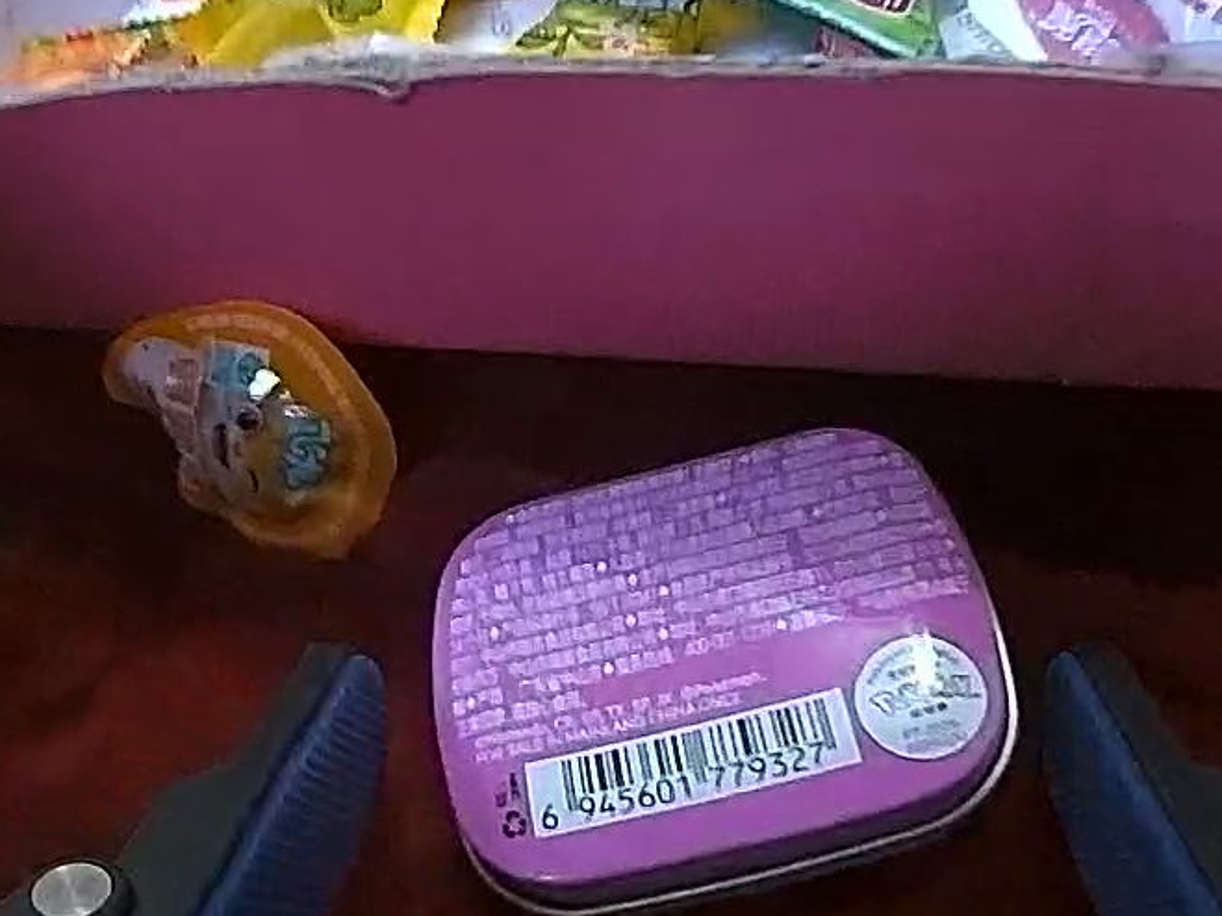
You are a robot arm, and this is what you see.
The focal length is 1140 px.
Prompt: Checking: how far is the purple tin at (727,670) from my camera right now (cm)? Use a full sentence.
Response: The purple tin at (727,670) appears at a camera distance of 10.7cm.

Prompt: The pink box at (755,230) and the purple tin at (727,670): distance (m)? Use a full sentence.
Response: A string stretched from the pink box at (755,230) to the purple tin at (727,670) would measure 0.045m.

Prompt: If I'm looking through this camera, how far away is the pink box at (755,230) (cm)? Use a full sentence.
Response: The pink box at (755,230) appears at a camera distance of 11.8cm.

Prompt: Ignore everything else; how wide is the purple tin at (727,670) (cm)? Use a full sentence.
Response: In reality, the purple tin at (727,670) is 5.7cm wide.

